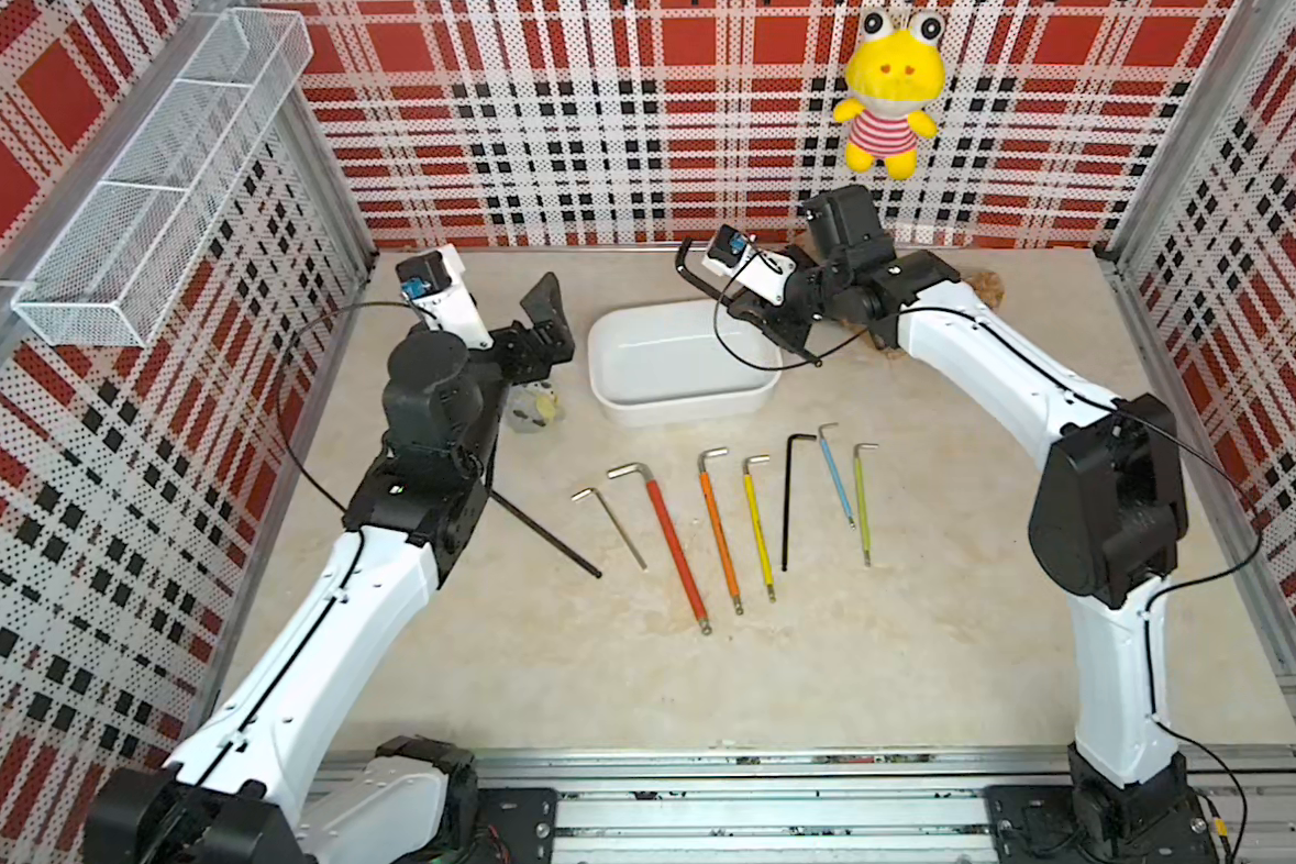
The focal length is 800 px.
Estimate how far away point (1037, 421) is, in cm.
56.6
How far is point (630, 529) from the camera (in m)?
0.950
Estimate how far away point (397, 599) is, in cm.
52.3
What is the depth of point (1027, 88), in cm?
107.6
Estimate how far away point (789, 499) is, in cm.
97.5
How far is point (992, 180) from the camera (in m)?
1.202
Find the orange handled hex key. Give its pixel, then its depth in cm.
(719, 530), 94.2 cm
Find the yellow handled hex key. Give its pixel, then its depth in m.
(756, 517), 0.957 m
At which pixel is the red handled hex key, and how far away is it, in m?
(661, 511), 0.962 m
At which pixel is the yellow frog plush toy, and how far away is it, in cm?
(894, 69), 93.0 cm
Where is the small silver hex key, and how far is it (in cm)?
(588, 490), 97.7 cm
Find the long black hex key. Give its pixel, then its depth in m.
(494, 496), 0.976 m
